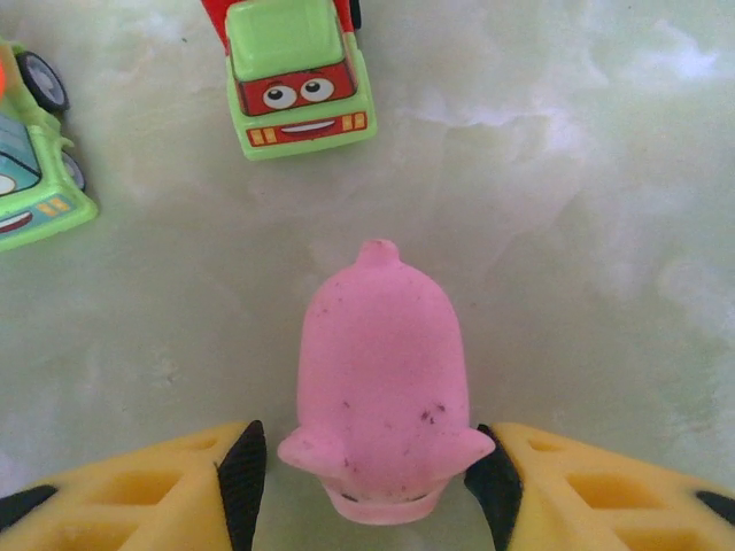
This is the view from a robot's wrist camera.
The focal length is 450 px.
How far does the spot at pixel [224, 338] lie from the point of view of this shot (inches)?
3.9 inches.
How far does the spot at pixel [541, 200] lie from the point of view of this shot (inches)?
4.0 inches.
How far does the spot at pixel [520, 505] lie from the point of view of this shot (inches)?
2.8 inches.
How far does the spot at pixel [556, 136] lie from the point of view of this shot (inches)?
4.1 inches.
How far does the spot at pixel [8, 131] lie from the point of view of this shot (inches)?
3.3 inches.
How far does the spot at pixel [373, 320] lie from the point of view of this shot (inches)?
3.1 inches.
